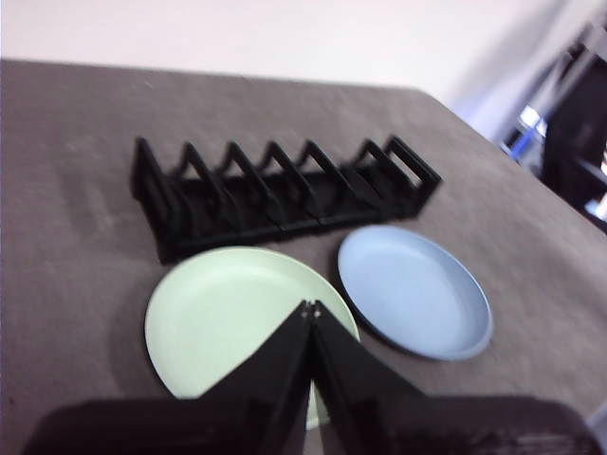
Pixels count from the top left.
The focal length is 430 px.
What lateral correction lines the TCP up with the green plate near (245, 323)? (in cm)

6.5 centimetres left

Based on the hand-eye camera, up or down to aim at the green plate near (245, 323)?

down

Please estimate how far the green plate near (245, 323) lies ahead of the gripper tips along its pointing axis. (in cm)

25.2 centimetres

